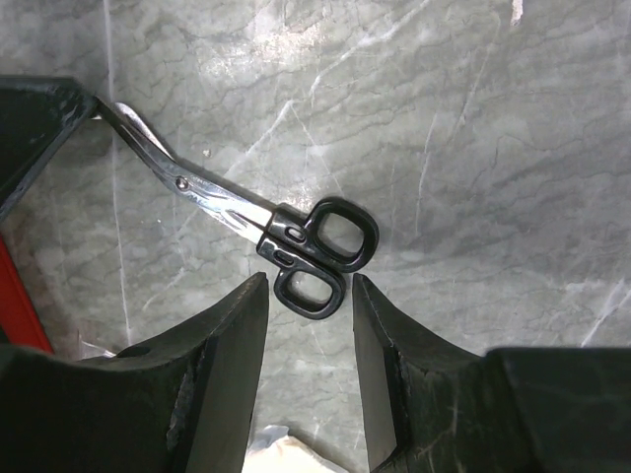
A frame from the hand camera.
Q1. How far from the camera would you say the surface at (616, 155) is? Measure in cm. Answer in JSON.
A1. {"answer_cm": 13}

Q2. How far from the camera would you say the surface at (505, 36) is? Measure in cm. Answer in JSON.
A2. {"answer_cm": 13}

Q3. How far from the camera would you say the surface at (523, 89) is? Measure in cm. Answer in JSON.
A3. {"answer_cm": 13}

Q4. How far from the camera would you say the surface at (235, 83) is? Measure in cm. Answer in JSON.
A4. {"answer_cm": 16}

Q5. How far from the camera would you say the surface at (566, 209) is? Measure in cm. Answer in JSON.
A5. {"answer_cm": 14}

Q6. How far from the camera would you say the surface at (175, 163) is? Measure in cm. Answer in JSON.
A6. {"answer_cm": 18}

